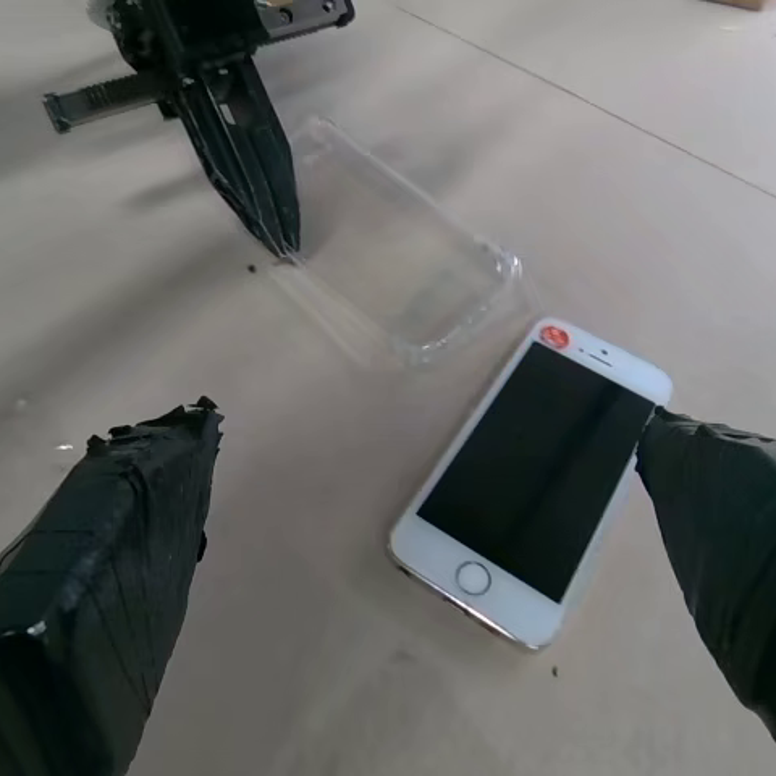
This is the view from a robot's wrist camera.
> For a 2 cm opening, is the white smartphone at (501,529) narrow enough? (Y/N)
N.
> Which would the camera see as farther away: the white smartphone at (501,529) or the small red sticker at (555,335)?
The small red sticker.
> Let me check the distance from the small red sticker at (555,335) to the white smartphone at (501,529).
About 3.3 in.
